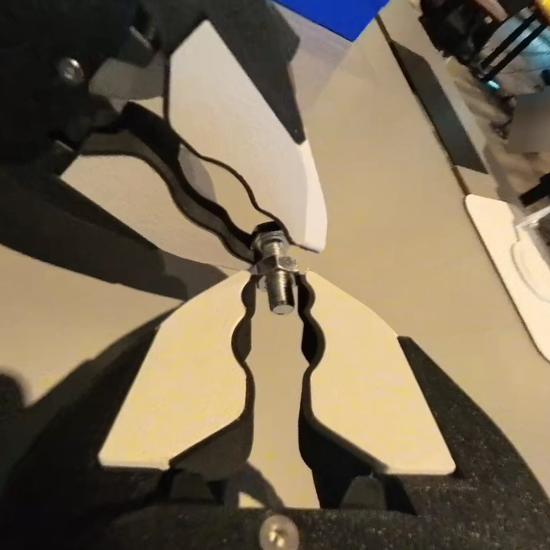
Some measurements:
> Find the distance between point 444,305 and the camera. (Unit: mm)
320 mm
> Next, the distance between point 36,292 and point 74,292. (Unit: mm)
15 mm
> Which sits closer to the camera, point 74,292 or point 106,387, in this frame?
point 106,387
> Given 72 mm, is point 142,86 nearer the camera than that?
no
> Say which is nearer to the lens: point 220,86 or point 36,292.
point 220,86
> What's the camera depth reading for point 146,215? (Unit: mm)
126 mm
